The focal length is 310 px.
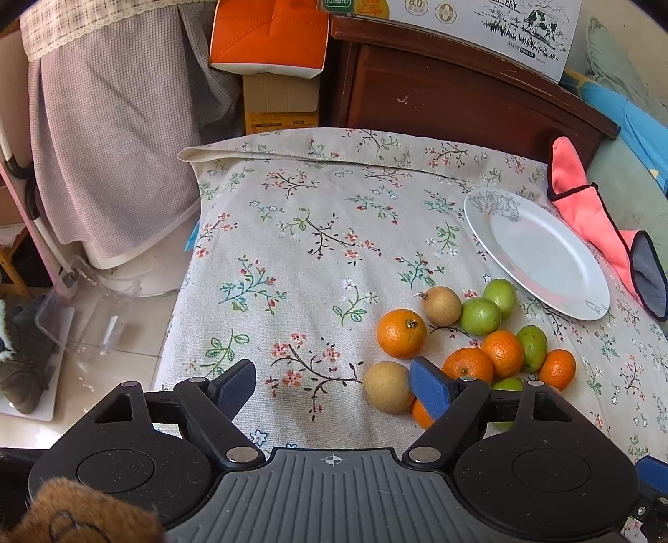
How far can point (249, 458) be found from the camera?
0.059 meters

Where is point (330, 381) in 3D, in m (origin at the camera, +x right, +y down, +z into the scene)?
(-0.002, 0.055, 0.178)

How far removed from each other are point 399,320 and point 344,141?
25.0cm

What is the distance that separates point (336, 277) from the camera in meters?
0.231

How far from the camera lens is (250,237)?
24.4 cm

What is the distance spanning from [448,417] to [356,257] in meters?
0.182

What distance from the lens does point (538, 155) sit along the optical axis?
1.262 feet

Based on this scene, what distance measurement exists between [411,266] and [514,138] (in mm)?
312

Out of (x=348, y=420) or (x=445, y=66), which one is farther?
(x=445, y=66)

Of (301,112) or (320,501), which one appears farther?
(301,112)

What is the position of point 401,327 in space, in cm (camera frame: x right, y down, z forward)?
(3.9, 2.3, 18.0)

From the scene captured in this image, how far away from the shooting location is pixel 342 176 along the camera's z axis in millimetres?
327

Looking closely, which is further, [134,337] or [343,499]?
[134,337]

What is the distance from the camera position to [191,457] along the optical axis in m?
0.055

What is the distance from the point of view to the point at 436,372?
11.6 centimetres

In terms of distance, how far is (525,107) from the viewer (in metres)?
0.323

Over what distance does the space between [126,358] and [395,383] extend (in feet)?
1.759
